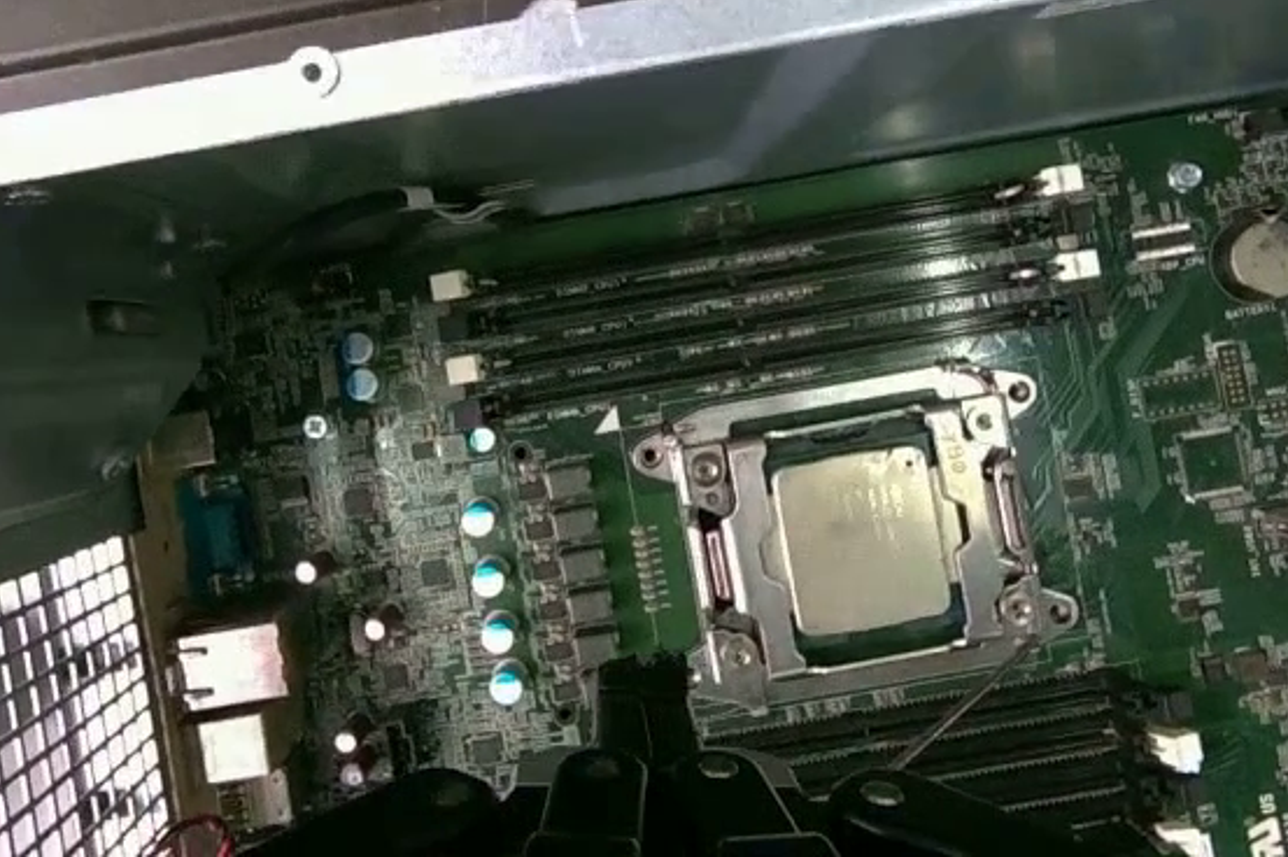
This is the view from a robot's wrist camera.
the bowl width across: Not in frame
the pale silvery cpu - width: 0.05 metres
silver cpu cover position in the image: column 739, row 555
